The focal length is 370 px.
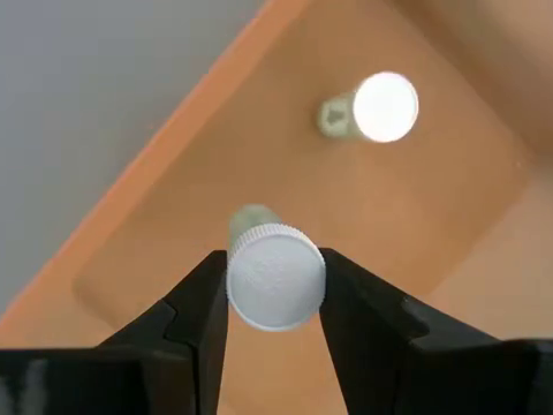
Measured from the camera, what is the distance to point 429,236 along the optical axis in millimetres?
243

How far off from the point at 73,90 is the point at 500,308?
295 mm

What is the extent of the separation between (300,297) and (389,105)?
0.310ft

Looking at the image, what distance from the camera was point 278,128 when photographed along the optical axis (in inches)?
8.48

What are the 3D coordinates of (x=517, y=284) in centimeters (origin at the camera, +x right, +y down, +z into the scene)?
(15.7, 5.0, 25.7)

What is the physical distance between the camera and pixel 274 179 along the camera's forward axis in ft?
0.721

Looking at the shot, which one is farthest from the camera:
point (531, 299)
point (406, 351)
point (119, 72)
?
point (531, 299)

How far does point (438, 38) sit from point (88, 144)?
0.204 metres

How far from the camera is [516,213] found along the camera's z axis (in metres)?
0.246

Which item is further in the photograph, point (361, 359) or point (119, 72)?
point (119, 72)

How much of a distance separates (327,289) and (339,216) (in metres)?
0.130

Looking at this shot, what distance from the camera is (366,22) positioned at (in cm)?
21.4

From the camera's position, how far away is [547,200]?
0.247 meters

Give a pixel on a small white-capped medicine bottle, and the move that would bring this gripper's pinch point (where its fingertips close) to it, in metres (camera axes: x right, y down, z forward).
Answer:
(271, 274), offset (-0.003, 0.000, -0.005)

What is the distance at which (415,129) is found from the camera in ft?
0.751

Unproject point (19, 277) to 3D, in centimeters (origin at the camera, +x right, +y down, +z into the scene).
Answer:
(-14.8, 4.0, 20.4)

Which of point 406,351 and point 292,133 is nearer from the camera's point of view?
point 406,351

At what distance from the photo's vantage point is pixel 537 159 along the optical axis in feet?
0.787
